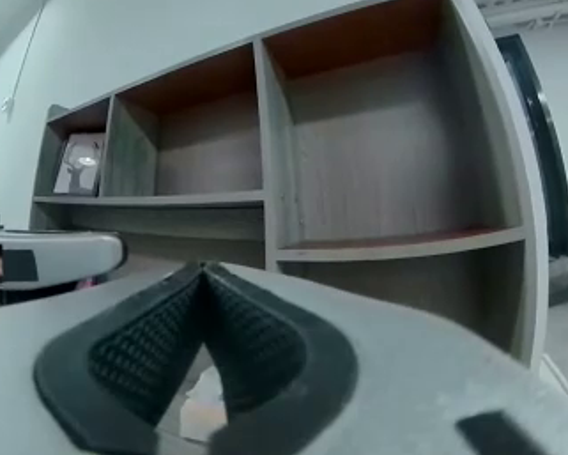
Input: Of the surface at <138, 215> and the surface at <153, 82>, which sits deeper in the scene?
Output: surface at <138, 215>
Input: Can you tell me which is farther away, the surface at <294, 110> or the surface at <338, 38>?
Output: surface at <294, 110>
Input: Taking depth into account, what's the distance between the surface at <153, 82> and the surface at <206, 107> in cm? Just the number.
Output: 12.5
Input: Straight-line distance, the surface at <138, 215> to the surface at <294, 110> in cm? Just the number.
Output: 37.5
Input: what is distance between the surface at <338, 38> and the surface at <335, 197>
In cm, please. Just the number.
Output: 22.7
